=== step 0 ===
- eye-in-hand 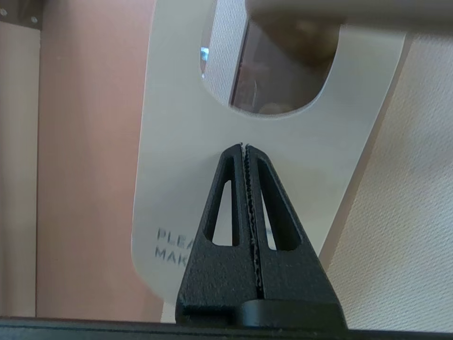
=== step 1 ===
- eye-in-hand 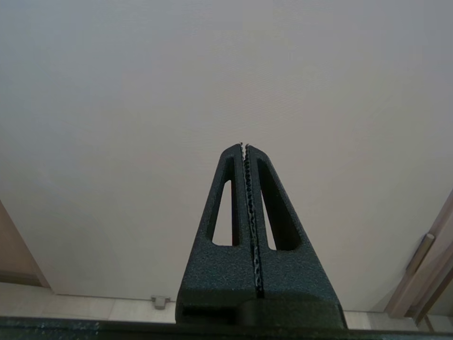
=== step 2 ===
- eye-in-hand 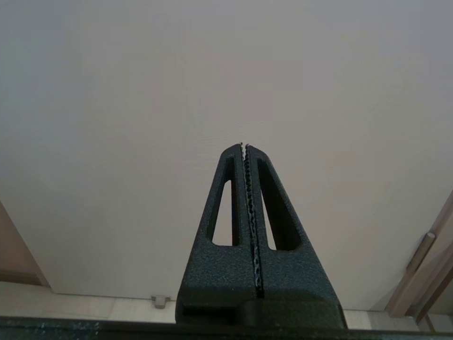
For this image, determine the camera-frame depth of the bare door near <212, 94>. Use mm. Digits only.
472
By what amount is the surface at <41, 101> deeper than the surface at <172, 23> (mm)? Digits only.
83
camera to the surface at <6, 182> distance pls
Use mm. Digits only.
617
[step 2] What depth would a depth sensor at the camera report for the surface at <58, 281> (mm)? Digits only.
836
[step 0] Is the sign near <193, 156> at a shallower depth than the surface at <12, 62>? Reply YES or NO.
YES
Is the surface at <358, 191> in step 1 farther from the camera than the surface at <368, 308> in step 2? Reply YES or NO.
NO
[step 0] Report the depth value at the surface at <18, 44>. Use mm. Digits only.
372
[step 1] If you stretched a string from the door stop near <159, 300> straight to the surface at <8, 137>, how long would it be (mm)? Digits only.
541
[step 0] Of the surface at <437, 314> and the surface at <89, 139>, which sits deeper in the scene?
surface at <89, 139>
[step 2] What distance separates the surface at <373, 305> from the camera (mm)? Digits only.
781
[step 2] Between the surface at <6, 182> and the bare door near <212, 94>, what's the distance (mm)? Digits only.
486
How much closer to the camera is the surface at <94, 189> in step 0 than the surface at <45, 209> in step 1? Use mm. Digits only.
298
